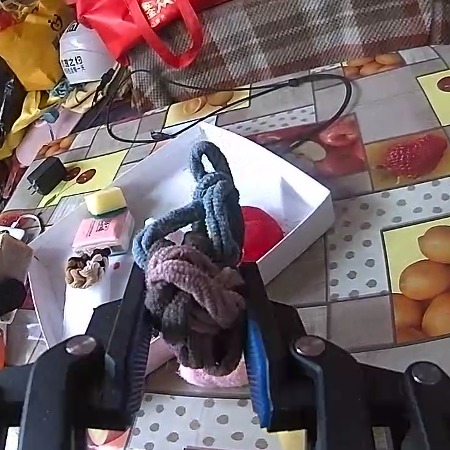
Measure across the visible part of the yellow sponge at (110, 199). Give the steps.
Actual span ≈ 4.8 cm
Endpoints: (87, 208), (123, 194)
Span in the image = √((123 - 87)² + (208 - 194)²) = 39 px
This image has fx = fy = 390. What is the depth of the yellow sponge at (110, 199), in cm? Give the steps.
Depth = focal length · actual span / span in the image = 390 · 4.8 / 39 = 48.0 cm
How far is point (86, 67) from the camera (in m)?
0.925
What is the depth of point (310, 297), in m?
0.317
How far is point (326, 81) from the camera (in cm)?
57.1
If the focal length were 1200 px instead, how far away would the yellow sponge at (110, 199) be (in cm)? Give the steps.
Depth = focal length · actual span / span in the image = 1200 · 4.8 / 39 = 147.7 cm
